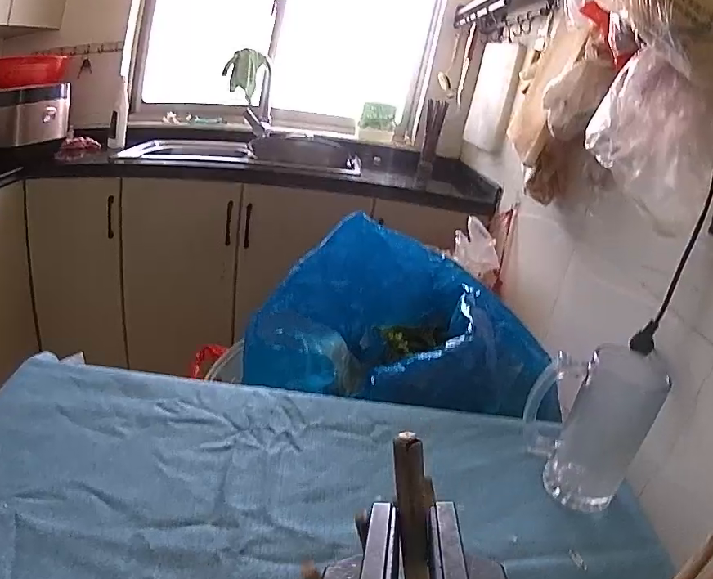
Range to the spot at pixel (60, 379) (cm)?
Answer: 48.5 cm
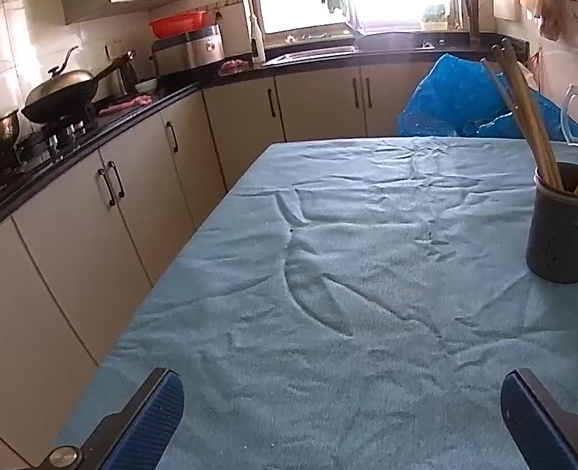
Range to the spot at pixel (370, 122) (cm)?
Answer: 162.4 cm
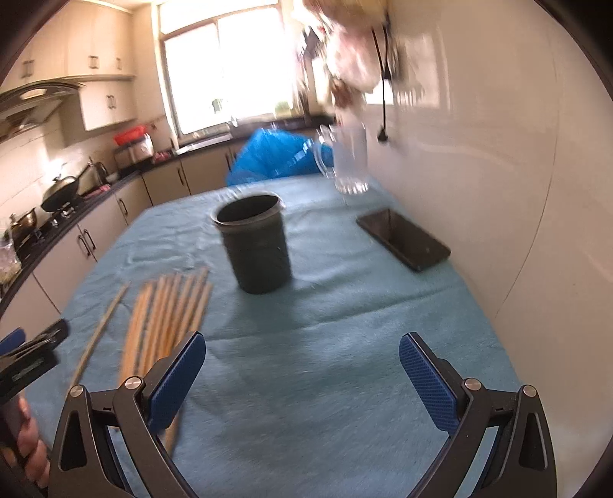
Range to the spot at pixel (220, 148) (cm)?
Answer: 135.3 cm
